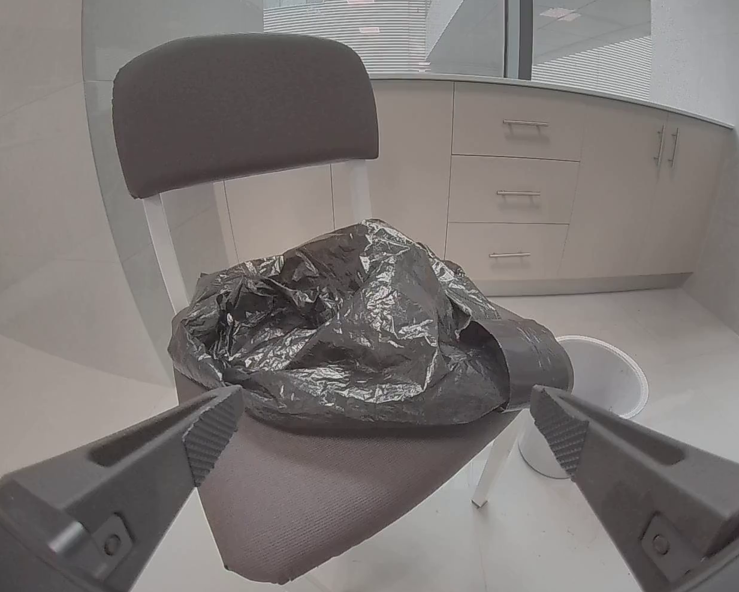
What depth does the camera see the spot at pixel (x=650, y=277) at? 108.9cm
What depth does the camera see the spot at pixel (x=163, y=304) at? 76.0cm
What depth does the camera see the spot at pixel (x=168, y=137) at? 31.0cm
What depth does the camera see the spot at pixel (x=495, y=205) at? 93.5cm
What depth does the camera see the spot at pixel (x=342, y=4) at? 101.8cm
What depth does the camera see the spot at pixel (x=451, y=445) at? 22.6cm
